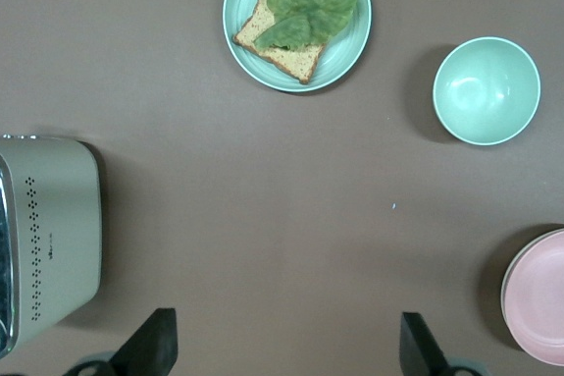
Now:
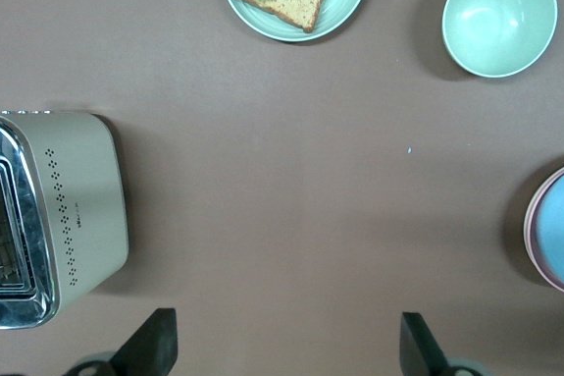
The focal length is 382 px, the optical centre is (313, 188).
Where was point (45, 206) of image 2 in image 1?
[17, 235]
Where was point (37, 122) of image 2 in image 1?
[22, 148]
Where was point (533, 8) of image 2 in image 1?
[518, 84]
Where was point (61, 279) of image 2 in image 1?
[23, 313]
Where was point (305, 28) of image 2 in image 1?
[301, 80]
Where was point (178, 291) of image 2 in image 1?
hidden
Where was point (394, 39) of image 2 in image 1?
[387, 98]
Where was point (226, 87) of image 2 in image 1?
[218, 128]
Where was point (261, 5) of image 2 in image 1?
[260, 54]
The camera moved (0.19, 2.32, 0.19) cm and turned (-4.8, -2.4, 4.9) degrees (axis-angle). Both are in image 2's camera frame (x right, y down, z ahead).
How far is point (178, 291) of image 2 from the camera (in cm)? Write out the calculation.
Same point in image 1: hidden, so can't triangulate
Depth by eye ≈ 61.4 cm
